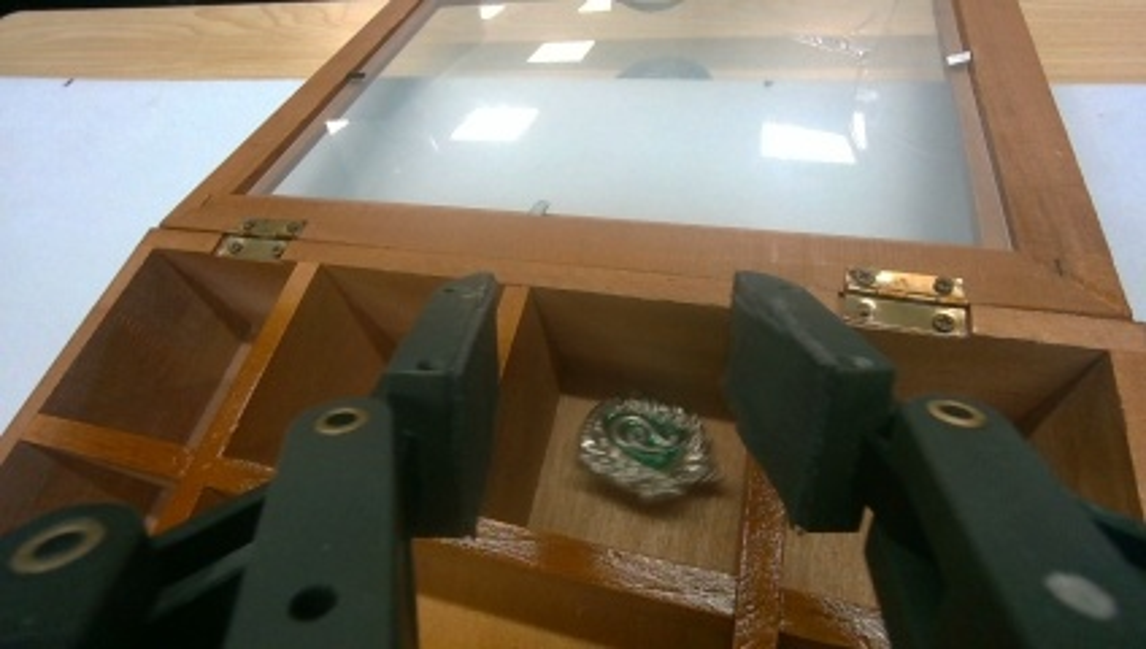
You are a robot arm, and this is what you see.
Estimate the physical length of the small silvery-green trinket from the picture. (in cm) 3.9 centimeters
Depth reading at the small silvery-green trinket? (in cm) 16.1 centimeters
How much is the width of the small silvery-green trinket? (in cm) 2.6 centimeters
